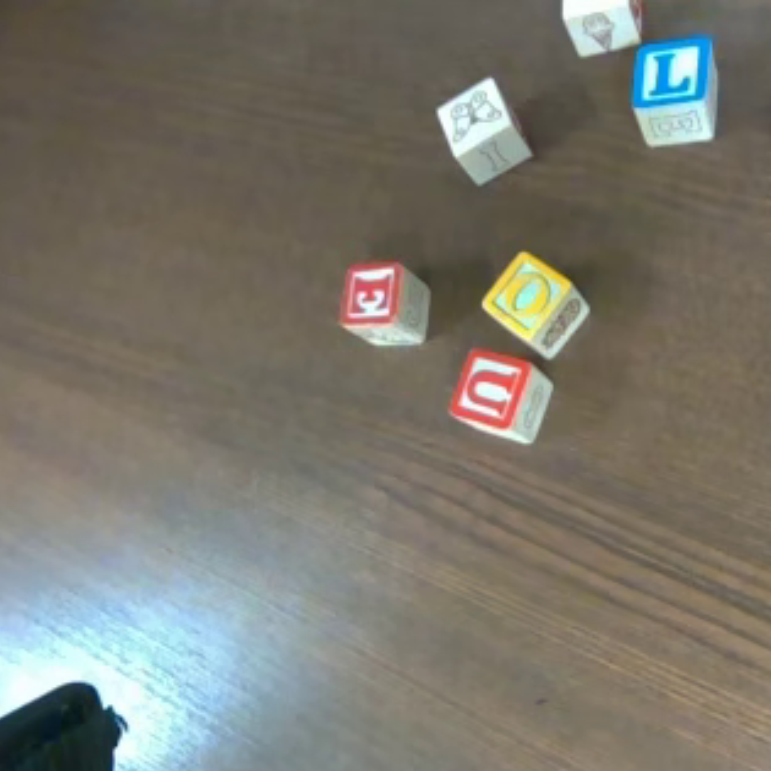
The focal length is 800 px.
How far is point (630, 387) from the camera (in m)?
0.34
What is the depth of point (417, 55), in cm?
43.0
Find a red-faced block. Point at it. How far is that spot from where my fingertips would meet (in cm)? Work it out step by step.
Where the fingertips would meet: at (483, 730), depth ≈ 9.5 cm
Red-faced block: at (505, 390), depth ≈ 33.3 cm
Forward = object depth − fingertip depth = 33.3 − 9.5 = 23.8 cm
Right of the fingertips ≈ 0.9 cm
Down from the fingertips ≈ -5.5 cm
Distance = √(forward² + right² + down²) = √(23.8² + 0.9² + (-5.5)²) = 24.4 cm
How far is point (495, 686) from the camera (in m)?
0.34
